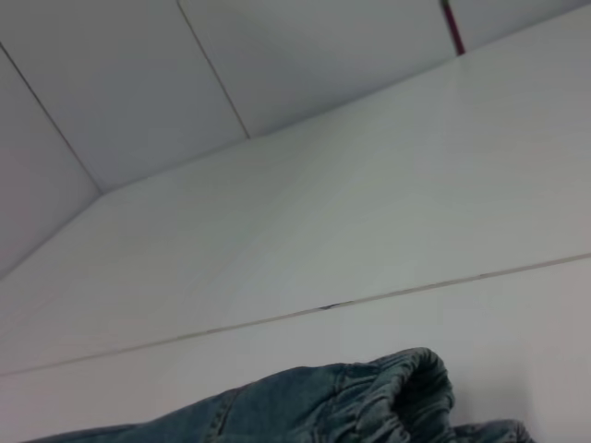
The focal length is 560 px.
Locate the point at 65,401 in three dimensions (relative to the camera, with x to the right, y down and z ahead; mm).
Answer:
(-203, 155, 487)

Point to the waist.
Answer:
(398, 392)

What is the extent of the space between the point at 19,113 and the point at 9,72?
76 mm

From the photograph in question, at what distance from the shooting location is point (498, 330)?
12.73 inches

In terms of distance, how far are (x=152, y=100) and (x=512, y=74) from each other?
0.63 meters

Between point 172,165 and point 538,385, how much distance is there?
0.92 m

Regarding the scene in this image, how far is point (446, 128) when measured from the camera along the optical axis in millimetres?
627

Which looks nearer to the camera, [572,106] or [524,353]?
[524,353]

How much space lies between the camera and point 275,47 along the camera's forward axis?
36.13 inches

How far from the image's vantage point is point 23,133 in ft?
3.47

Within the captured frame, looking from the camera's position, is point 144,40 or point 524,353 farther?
point 144,40

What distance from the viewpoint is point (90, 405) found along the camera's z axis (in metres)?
0.46

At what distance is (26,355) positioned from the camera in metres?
0.62

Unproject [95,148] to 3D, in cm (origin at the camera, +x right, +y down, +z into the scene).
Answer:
(-40.8, -14.8, 111.8)

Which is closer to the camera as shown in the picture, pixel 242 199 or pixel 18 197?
pixel 242 199

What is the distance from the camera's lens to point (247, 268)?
55.4 cm

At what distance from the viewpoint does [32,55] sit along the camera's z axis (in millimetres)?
1045

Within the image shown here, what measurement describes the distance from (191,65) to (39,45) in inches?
11.72
